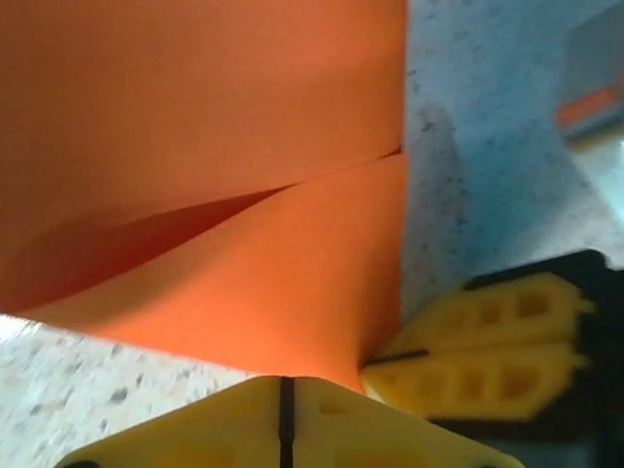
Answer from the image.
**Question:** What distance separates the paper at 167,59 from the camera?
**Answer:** 0.096 m.

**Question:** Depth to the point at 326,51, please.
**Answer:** 0.111 m.

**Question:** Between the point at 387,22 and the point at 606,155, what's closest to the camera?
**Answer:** The point at 606,155.

